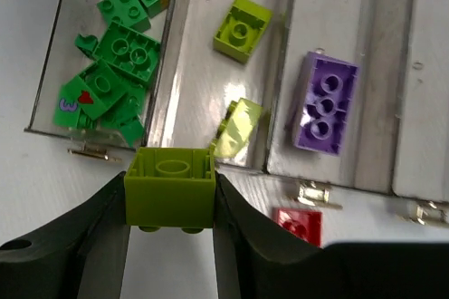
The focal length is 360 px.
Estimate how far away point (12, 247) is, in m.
0.073
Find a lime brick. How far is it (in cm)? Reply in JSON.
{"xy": [244, 24], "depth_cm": 27.3}
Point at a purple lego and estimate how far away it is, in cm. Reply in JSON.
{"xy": [327, 81], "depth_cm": 24.9}
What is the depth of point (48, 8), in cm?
31.1
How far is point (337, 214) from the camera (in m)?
0.279
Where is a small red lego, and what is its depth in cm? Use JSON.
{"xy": [302, 222], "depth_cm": 26.1}
